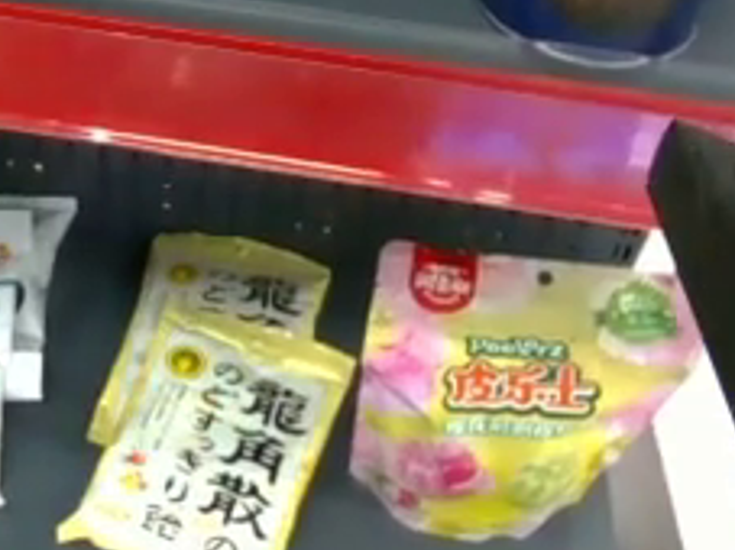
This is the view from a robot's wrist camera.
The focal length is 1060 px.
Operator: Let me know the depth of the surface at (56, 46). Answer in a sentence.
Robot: The z-distance from the camera to the surface at (56, 46) is 12.5 inches.
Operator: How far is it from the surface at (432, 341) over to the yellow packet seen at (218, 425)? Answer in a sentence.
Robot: The real-world distance between the surface at (432, 341) and the yellow packet seen at (218, 425) is approximately 6.9 inches.
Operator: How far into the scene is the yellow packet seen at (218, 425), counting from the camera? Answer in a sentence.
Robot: The estimated depth of the yellow packet seen at (218, 425) from the camera is 27.6 inches.
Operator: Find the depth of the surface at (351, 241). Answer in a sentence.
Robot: The camera is separated from the surface at (351, 241) by 32.0 inches.
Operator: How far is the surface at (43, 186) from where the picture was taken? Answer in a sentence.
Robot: Seen from the camera, the surface at (43, 186) lies at a depth of 31.2 inches.
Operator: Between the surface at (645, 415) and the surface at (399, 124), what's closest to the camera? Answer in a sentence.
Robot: Depth-wise, of the surface at (645, 415) and the surface at (399, 124), the nearer is the surface at (399, 124).
